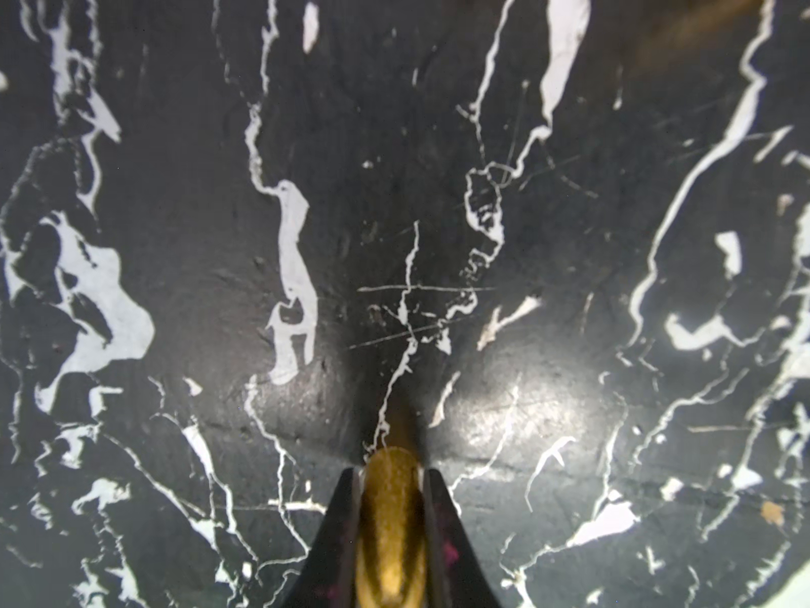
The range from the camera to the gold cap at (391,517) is 8 centimetres.
